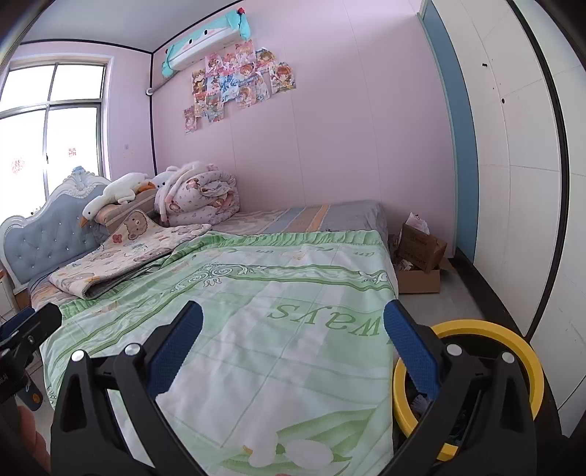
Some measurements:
Operator: ok so pixel <366, 363> and the green bedspread near <256, 329>, which one is further away from the camera in this shot
Tell me briefly.
Robot: Looks like the green bedspread near <256, 329>.
Operator: is pixel <209, 226> more distant from the lens than pixel <172, 115>
Yes or no?
Robot: no
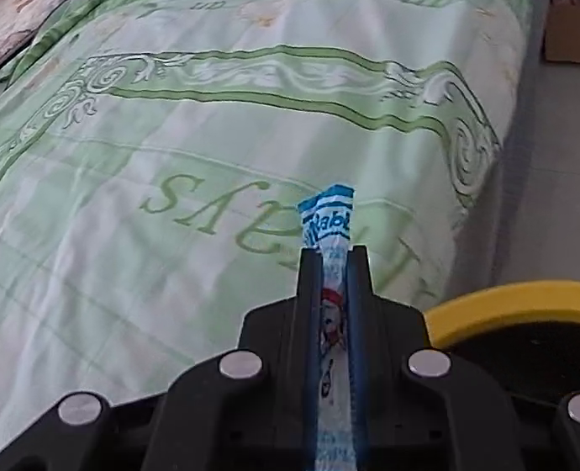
Operator: ok so the green patterned quilt near <204, 124> and pixel <197, 464>, which one is further away from the camera in this shot
Tell me briefly.
Robot: Looks like the green patterned quilt near <204, 124>.
Operator: is pixel <522, 134> more distant from the lens than pixel <272, 404>
Yes or no?
Robot: yes
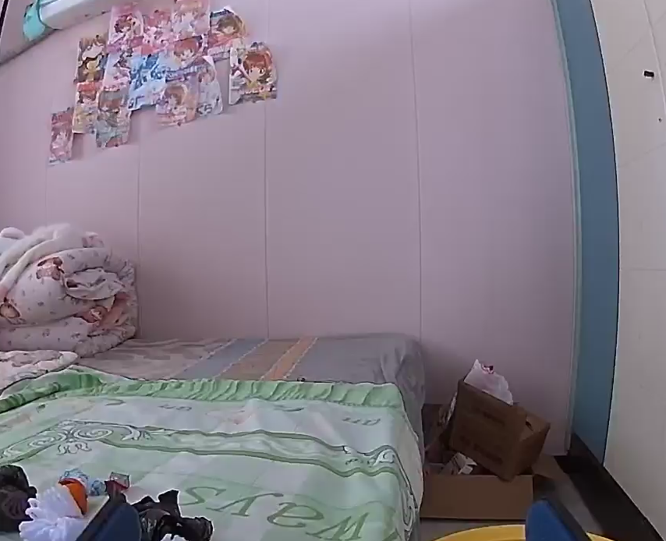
Operator: ok so the cardboard box near <497, 435> and pixel <172, 284>, which one is further away from the camera in this shot
Tell me briefly.
Robot: Looks like pixel <172, 284>.
Operator: is pixel <150, 245> more distant from the lens than pixel <276, 466>
Yes or no?
Robot: yes
